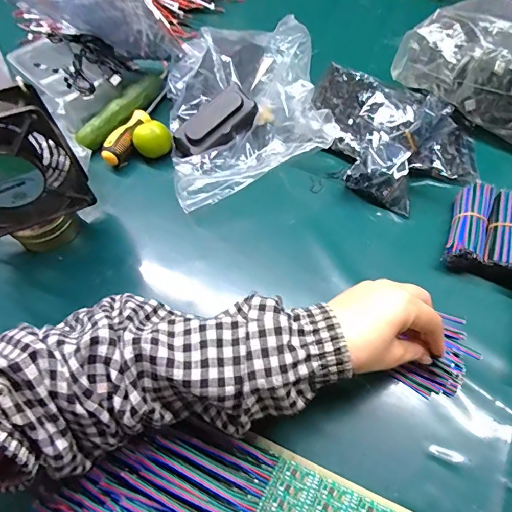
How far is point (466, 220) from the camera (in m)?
0.419
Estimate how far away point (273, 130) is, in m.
0.489
